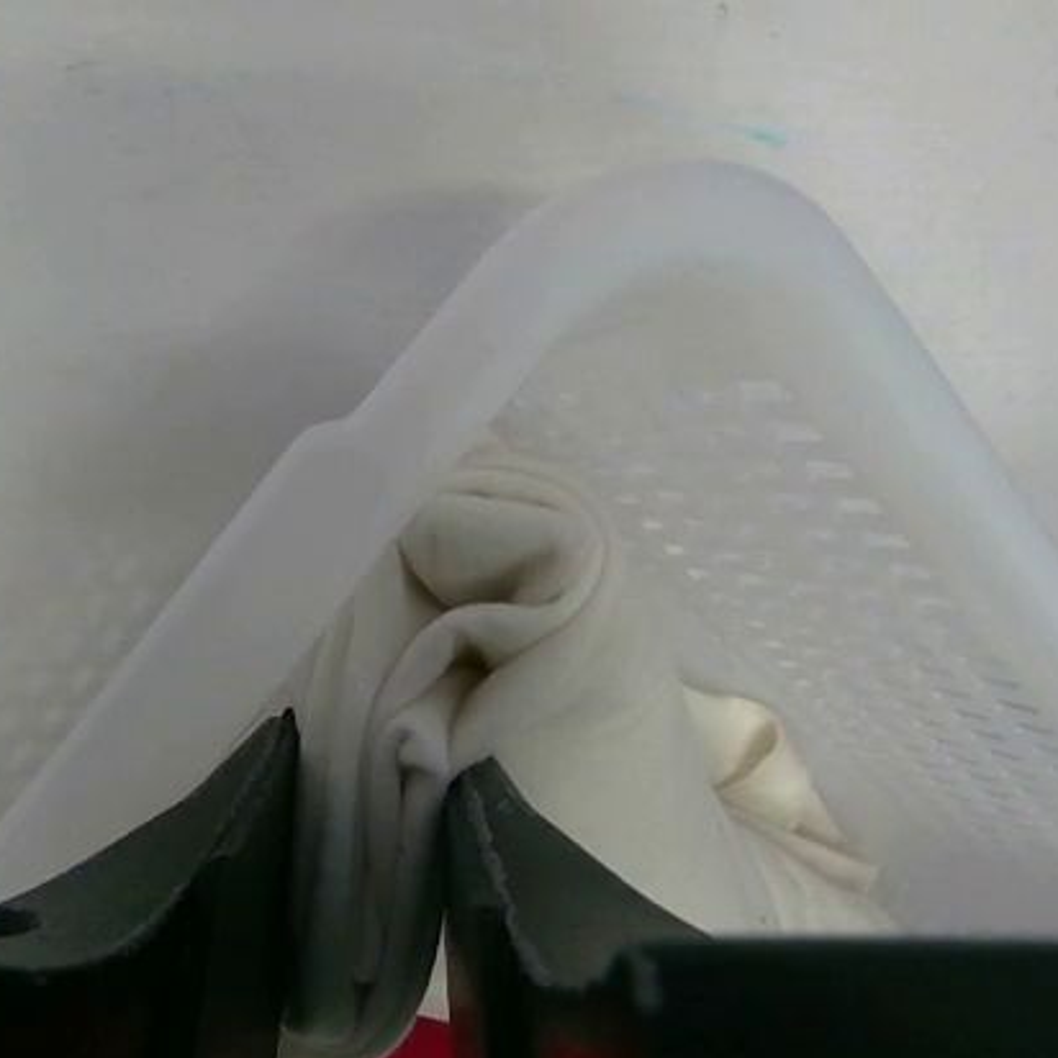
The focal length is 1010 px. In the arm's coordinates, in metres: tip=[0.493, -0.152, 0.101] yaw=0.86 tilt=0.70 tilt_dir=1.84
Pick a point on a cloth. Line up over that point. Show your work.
Cloth: pixel (499, 635)
Spot straight below the gripper: (372, 742)
Gap right in the picture ≈ 0.022 m
Gap up in the picture ≈ 0.013 m
Picture right, in the arm's axes = (cos(yaw), sin(yaw)) = (cos(0.86), sin(0.86)) = (0.652, 0.758)
Picture up, in the arm's axes = (-sin(yaw), cos(yaw)) = (-0.758, 0.652)
Move = gap right * picture right + gap up * picture up = 0.022 * (0.652, 0.758) + 0.013 * (-0.758, 0.652) = (0.004, 0.025) m
Target = tip + move = (0.493, -0.152) + (0.004, 0.025) = (0.497, -0.127) m
Distance to move = sqrt(0.004^2 + 0.025^2) = 0.025 m
Lined up already (within 0.02 m)? 0.025 >= 0.02, so no
